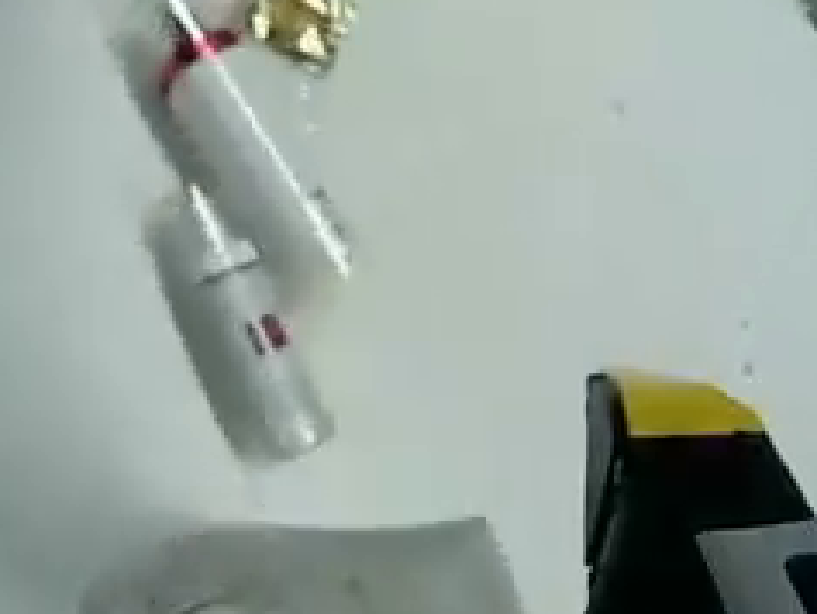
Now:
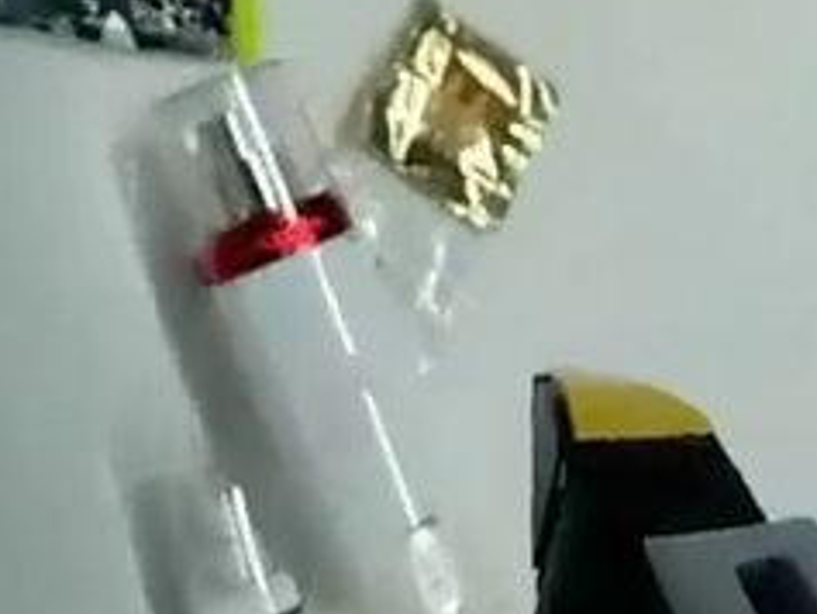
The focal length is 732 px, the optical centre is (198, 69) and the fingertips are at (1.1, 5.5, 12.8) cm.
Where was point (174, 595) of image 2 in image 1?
[174, 270]
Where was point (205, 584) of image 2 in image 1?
[193, 253]
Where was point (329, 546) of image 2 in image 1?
[263, 228]
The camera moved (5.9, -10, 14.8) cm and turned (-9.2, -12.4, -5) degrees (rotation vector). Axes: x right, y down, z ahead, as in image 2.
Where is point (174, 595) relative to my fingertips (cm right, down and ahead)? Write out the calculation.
In image 1: (174, 270)
Lens distortion: too large to triangulate
Estimated depth ≈ 16.7 cm
Right of the camera ≈ -0.7 cm
Down from the camera ≈ 14.8 cm
Offset = (right, down, depth) − fingertips = (-0.7, 14.8, 16.7) − (1.1, 5.5, 12.8) = (-1.8, 9.3, 3.9) cm
Between the fingers? no
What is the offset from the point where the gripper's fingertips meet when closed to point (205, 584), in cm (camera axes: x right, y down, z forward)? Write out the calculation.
In image 1: (193, 253)
Lens distortion: too large to triangulate
Estimated depth ≈ 14.9 cm
Right of the camera ≈ 0.2 cm
Down from the camera ≈ 12.8 cm
Offset = (right, down, depth) − fingertips = (0.2, 12.8, 14.9) − (1.1, 5.5, 12.8) = (-0.9, 7.3, 2.1) cm
Between the fingers? no
